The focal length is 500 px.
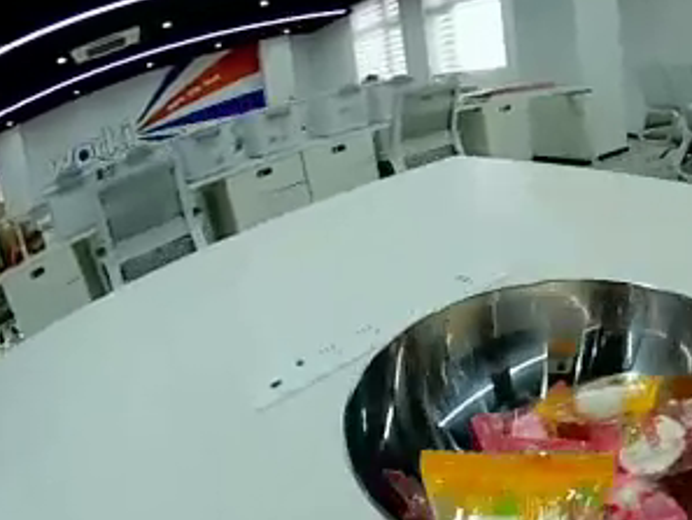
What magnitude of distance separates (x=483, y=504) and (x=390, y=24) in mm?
7320

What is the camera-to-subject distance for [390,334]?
456mm

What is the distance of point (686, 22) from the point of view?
3500 millimetres

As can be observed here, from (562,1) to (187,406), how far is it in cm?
419.6

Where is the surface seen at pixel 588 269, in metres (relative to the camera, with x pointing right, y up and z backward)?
(0.254, -0.007, -0.474)

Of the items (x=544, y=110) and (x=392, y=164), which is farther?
(x=544, y=110)

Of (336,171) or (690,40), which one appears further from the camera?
(690,40)

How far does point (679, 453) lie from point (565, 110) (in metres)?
3.917

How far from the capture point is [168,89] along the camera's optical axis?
7.613 m

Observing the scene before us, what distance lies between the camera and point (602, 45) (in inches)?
140.52

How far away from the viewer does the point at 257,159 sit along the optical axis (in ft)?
7.747

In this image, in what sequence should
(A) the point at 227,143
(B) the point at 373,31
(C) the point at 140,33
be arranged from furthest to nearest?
(B) the point at 373,31
(C) the point at 140,33
(A) the point at 227,143

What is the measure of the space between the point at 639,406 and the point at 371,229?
597 millimetres

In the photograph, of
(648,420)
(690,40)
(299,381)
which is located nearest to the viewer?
(648,420)

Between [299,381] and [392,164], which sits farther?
[392,164]

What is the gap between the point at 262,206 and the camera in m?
2.370

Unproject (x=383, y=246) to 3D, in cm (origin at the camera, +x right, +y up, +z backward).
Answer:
(5.3, 1.9, -69.8)

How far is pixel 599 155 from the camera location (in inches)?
146.13

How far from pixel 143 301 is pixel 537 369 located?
68.6cm

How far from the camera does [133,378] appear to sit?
0.522m

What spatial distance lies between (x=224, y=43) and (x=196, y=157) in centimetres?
591.1

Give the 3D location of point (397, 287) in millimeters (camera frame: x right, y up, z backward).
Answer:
(58, -31, -551)

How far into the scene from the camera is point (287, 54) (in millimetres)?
7403
